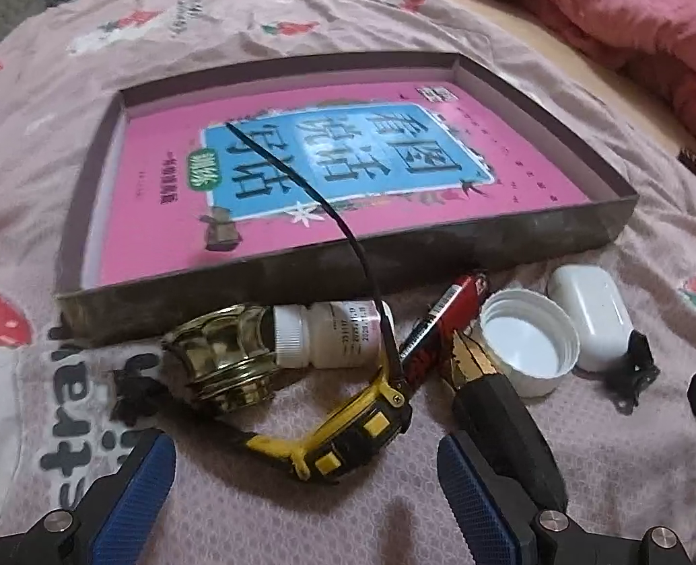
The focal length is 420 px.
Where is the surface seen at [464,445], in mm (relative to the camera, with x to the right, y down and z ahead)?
(33, 44, 106)

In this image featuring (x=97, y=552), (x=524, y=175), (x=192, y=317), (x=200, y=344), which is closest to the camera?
(x=97, y=552)

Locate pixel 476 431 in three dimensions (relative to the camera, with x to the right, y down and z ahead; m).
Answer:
(0.049, 0.054, 0.143)

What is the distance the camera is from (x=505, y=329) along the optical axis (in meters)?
0.185

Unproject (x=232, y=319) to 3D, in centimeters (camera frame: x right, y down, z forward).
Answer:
(-4.0, 1.2, 13.9)

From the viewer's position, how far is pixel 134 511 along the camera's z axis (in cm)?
7.6

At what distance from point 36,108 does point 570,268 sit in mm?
480

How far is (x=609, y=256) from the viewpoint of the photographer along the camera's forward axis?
220 millimetres

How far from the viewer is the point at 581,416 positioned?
15.9 centimetres

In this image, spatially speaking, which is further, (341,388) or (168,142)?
(168,142)

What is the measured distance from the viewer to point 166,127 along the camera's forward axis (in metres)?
0.279

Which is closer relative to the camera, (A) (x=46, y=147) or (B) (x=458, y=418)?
(B) (x=458, y=418)

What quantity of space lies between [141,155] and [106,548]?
0.257 m

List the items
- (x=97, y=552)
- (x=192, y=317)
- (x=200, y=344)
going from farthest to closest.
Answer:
1. (x=192, y=317)
2. (x=200, y=344)
3. (x=97, y=552)

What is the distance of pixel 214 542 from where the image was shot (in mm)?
114

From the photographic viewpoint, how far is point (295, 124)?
0.915 feet

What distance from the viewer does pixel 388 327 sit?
15.3cm

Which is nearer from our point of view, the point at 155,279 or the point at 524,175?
the point at 155,279

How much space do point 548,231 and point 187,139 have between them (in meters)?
0.237

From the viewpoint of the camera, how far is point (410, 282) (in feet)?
0.623

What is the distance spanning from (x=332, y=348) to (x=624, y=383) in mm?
145

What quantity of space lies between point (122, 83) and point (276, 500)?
16.08 inches
